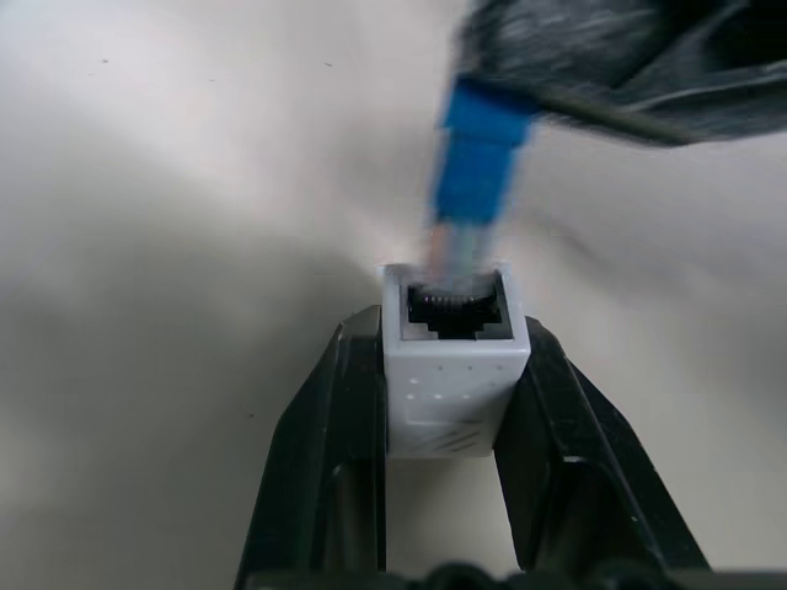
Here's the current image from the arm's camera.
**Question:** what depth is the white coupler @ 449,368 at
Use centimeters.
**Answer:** 7 centimeters

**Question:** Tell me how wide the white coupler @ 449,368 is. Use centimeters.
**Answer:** 2 centimeters

